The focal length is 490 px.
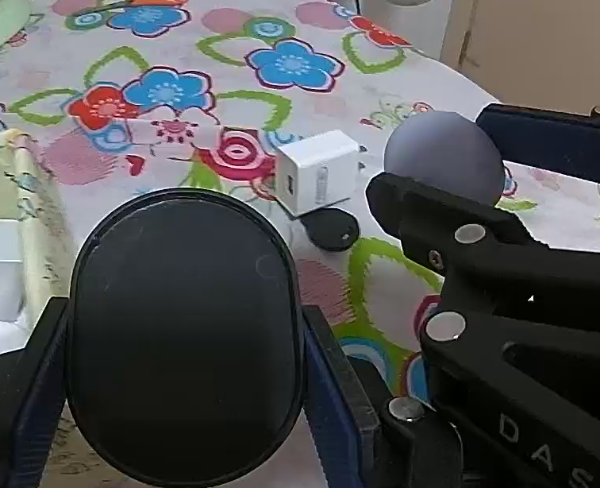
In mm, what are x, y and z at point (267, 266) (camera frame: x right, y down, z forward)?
(-8, 6, 119)

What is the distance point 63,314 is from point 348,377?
6.5cm

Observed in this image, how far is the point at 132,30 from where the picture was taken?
42.0 cm

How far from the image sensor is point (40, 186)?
196 mm

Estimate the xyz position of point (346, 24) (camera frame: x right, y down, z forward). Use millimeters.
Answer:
(54, -213, 450)

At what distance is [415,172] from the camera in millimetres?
143

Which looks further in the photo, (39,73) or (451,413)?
(39,73)

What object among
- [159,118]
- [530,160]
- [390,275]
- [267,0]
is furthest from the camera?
[267,0]

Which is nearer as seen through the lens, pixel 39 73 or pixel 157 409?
pixel 157 409

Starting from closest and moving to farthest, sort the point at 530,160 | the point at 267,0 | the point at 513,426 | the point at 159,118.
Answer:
the point at 513,426 < the point at 530,160 < the point at 159,118 < the point at 267,0

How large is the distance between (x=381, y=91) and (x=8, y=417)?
373 mm

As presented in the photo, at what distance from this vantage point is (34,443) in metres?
0.074

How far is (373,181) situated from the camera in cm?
13.9

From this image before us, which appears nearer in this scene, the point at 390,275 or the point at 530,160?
the point at 530,160

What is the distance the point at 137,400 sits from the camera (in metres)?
0.099

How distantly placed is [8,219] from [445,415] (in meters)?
0.230

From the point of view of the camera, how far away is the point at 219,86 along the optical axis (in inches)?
14.69

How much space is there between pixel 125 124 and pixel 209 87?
0.258 ft

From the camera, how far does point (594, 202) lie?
1.100ft

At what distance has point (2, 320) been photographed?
21.6 cm

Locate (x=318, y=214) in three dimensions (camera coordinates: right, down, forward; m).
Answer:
(0.012, -0.018, 0.303)

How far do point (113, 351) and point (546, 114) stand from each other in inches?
5.44

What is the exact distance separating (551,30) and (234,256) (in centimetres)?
130.2
